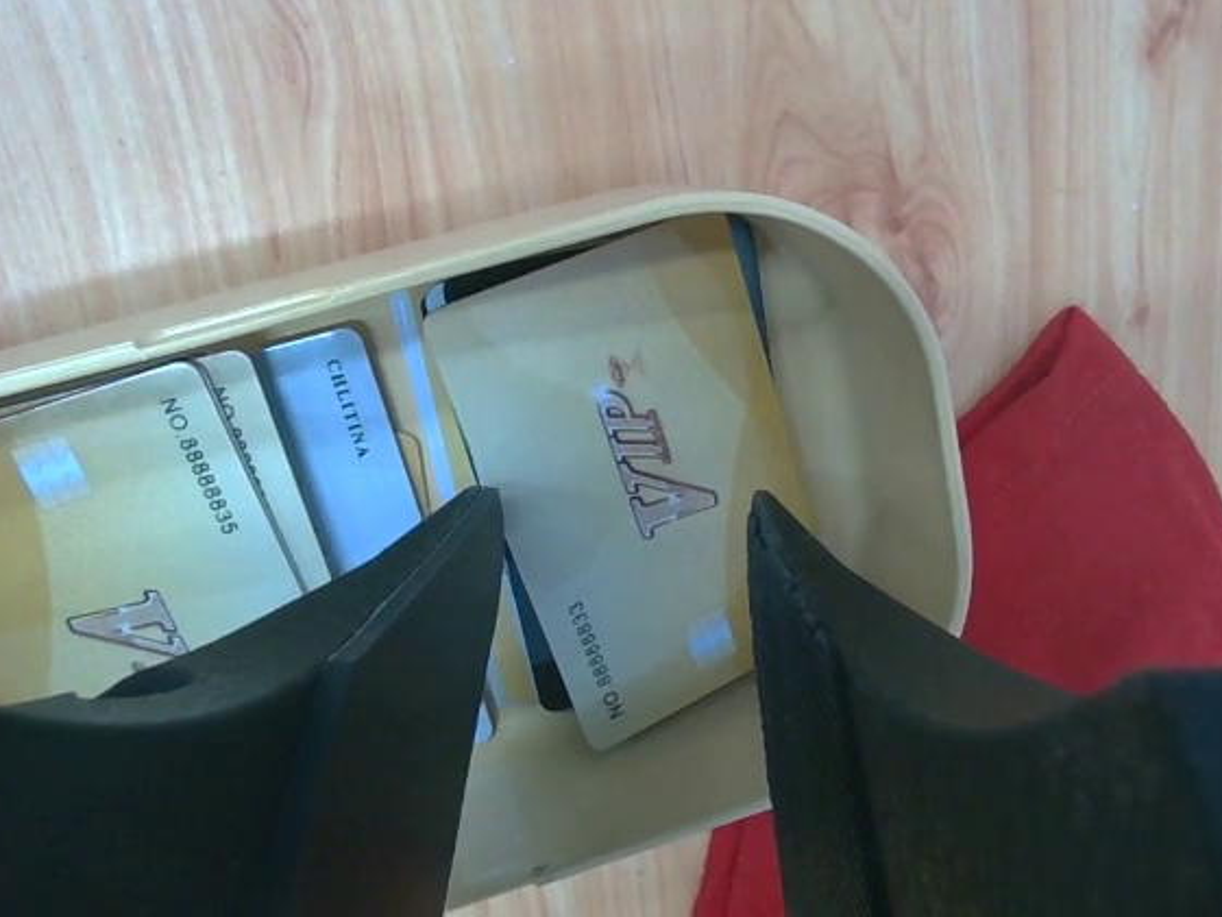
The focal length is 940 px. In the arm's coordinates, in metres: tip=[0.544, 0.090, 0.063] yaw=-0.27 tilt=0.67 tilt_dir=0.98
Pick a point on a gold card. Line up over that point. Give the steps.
Gold card: at (75, 519)
Going straight down, the gripper lands at: (600, 484)
Error right in the image ≈ -0.084 m
Error up in the image ≈ 0.000 m
Image right, in the arm's axes = (cos(yaw), sin(yaw)) = (cos(-0.27), sin(-0.27)) = (0.964, -0.267)
Image up, in the arm's axes = (-sin(yaw), cos(yaw)) = (0.267, 0.964)
Move = error right · image right + error up · image up = -0.084 · (0.964, -0.267) + 0.000 · (0.267, 0.964) = (-0.081, 0.022) m
New position = tip + move = (0.544, 0.090) + (-0.081, 0.022) = (0.463, 0.112) m
Distance to move = √((-0.081)² + 0.022²) = 0.084 m
Lined up already (within 0.02 m)? 0.084 ≥ 0.02, so no
